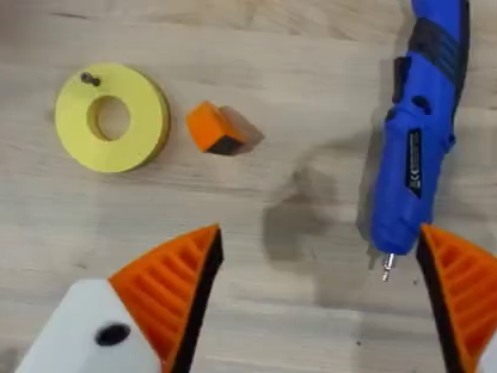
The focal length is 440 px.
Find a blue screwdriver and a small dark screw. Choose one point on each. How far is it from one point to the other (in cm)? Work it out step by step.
Blue screwdriver: pixel (429, 71), depth ~ 32.8 cm
Small dark screw: pixel (90, 79), depth ~ 35.1 cm
Gap across the image ~ 26.6 cm
Depth gap = 35.1 - 32.8 = 2.3 cm
Total distance = sqrt(gap across the image**2 + depth gap**2) = sqrt(26.6**2 + 2.3**2) = 26.7 cm
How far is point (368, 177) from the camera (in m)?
0.373
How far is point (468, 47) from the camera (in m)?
0.336
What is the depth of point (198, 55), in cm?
36.8
